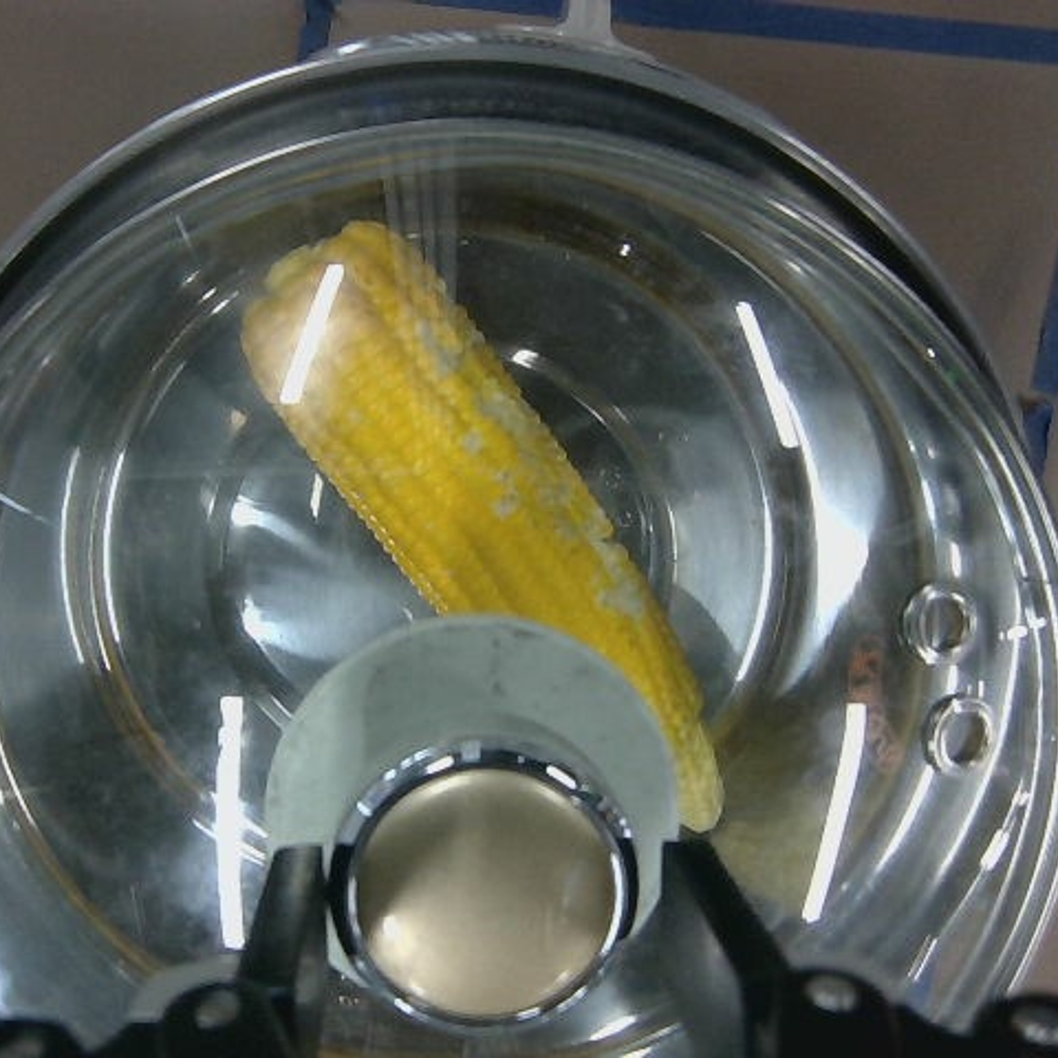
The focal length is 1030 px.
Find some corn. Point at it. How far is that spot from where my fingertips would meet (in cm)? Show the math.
Where the fingertips would meet: at (491, 898), depth ≈ 16.0 cm
Corn: at (375, 369), depth ≈ 22.9 cm
Forward = object depth - fingertip depth = 22.9 - 16.0 = 6.9 cm
Right of the fingertips ≈ -2.1 cm
Down from the fingertips ≈ -9.3 cm
Distance = √(forward² + right² + down²) = √(6.9² + (-2.1)² + (-9.3)²) = 11.8 cm
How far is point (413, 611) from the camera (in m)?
0.278
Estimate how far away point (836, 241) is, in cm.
18.8
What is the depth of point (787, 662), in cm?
25.1
